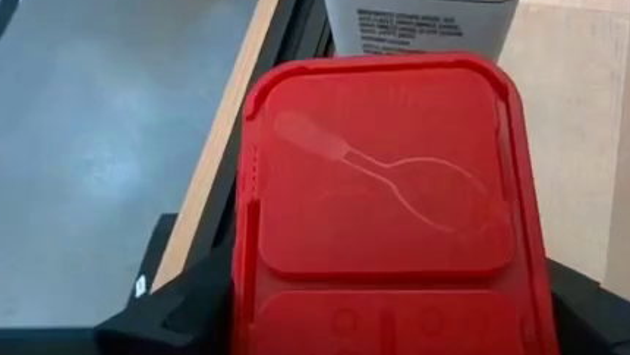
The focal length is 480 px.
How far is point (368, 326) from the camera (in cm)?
6.3
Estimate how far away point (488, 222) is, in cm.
6.8
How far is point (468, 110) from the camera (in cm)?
7.4
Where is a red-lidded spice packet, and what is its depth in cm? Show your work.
Location: (386, 210)
Endpoints: (236, 239), (542, 239)
Span in pixels = 542 - 236 = 306 px
Physical span: about 4.5 cm
Depth = focal length * physical span / span in pixels = 480 * 4.5 / 306 = 7.1 cm
